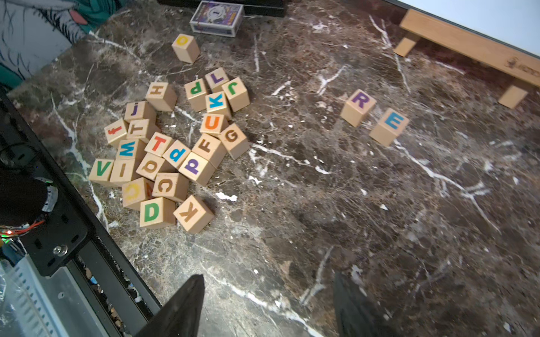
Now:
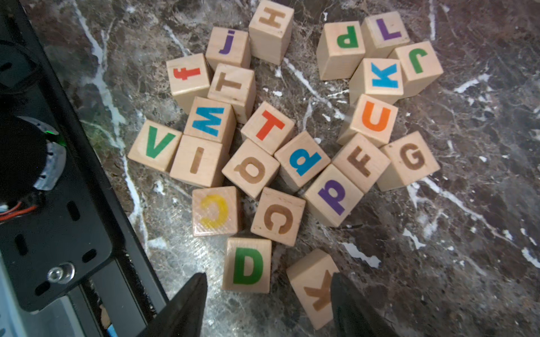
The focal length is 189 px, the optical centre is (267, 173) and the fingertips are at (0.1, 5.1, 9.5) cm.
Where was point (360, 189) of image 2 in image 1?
[205, 159]
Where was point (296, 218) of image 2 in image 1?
[174, 182]
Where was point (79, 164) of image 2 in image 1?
[66, 194]
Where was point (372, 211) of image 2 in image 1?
[231, 172]
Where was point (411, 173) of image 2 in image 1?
[231, 144]
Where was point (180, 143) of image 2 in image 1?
[113, 164]
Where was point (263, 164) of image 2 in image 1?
[156, 162]
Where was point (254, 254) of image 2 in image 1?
[154, 205]
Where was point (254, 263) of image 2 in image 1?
[154, 209]
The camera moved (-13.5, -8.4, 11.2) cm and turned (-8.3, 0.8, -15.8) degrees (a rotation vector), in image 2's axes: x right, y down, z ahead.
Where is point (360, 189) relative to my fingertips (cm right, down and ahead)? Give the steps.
Same point in image 1: (205, 159)
Lens distortion: small
Without the rotation = (205, 159) rotated by (8.3, -0.8, 15.8) degrees = (211, 114)
Shift in x = 211 - 360 = -149 px
Pixels from centre = 211 - 267 = -56 px
Depth = (focal length × move right - pixels from centre × move ahead) / shift = (189 × (-13.5) - (-56) × 11.2) / (-149) = (-2551.5 - (-627.2)) / (-149) = -1924.3 / (-149) = 12.9 cm
Right of the camera = (x - centre x) × depth / focal length = (360 - 267) × 12.9 / 189 = 6.3 cm
Down from the camera = (y - centre y) × depth / focal length = (189 - 173) × 12.9 / 189 = 1.1 cm
From the fingertips = (right, down, depth) - fingertips = (6.3, 1.1, 12.9) - (0.1, 5.1, 9.5) = (6.2, -4.0, 3.4) cm
Between the fingers? no
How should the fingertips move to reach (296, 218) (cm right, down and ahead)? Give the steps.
Same point in image 1: (174, 182)
Lens distortion: small
Without the rotation = (174, 182) rotated by (8.3, -0.8, 15.8) degrees = (174, 128)
Shift in x = 174 - 296 = -122 px
Pixels from centre = 174 - 267 = -93 px
Depth = (focal length × move right - pixels from centre × move ahead) / shift = (189 × (-13.5) - (-93) × 11.2) / (-122) = (-2551.5 - (-1041.6)) / (-122) = -1509.9 / (-122) = 12.4 cm
Right of the camera ≈ 1.9 cm
Down from the camera ≈ 2.8 cm
From the fingertips = (right, down, depth) - fingertips = (1.9, 2.8, 12.4) - (0.1, 5.1, 9.5) = (1.8, -2.3, 2.9) cm
Between the fingers? no
